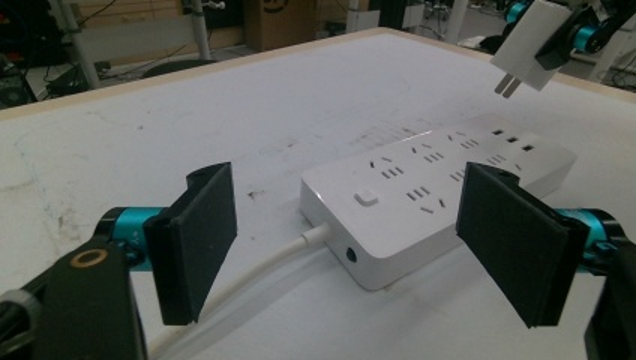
camera distance the point at (144, 27) minus the point at (597, 105): 115.7 cm
less depth (the point at (84, 47) vs the point at (480, 84)): The point at (480, 84)
proximity winner the point at (275, 60) vs the point at (600, 282): The point at (600, 282)
3D distance between the point at (600, 282) and the point at (144, 27): 189.4 cm
distance camera to the point at (305, 222): 22.8 cm
distance the point at (305, 222) to the point at (84, 47): 170.5 cm
